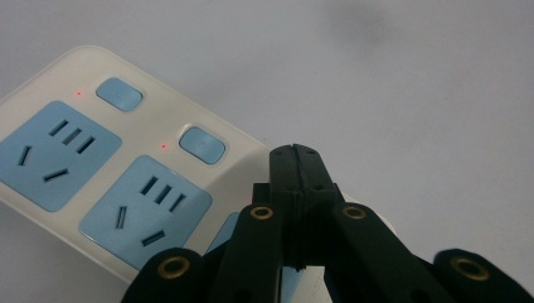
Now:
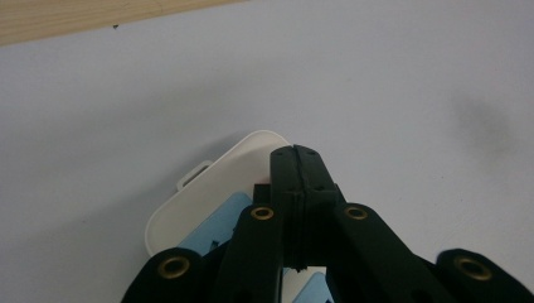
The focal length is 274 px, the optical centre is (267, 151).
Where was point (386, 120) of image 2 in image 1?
[252, 31]
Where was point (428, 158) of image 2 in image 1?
[300, 57]
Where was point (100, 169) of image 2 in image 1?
out of view
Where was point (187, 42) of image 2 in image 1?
out of view
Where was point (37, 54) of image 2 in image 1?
out of view
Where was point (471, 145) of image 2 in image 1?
[345, 39]
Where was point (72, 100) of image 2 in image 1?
out of view
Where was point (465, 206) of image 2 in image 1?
[339, 92]
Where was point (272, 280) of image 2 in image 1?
on the gripper
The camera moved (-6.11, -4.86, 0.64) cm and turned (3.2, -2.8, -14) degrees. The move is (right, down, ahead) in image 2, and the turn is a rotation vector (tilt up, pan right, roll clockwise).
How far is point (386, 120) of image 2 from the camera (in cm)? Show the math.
Same point in image 1: (252, 31)
Lens distortion: small
Corrected for the turn = (252, 31) rotated by (-3.2, 2.8, 14) degrees = (292, 50)
Shift in x = 292 - 386 = -94 px
Pixels from centre = 292 - 267 = 25 px
Depth = (focal length · move right - pixels from centre · move ahead) / shift = (274 · (-6.11) - 25 · 0.64) / (-94) = (-1674.14 - 16) / (-94) = -1690.14 / (-94) = 18.0 cm
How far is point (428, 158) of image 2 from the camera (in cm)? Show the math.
Same point in image 1: (300, 57)
Lens distortion: small
Corrected for the turn = (300, 57) rotated by (-3.2, 2.8, 14) degrees = (333, 85)
Shift in x = 333 - 428 = -95 px
Pixels from centre = 333 - 267 = 66 px
Depth = (focal length · move right - pixels from centre · move ahead) / shift = (274 · (-6.11) - 66 · 0.64) / (-95) = (-1674.14 - 42.24) / (-95) = -1716.38 / (-95) = 18.1 cm
